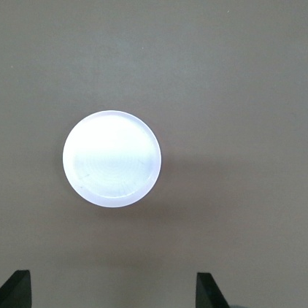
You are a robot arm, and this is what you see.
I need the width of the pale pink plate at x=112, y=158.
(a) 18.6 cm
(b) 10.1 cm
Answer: a
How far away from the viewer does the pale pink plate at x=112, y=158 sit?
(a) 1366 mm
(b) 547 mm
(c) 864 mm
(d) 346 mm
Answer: b
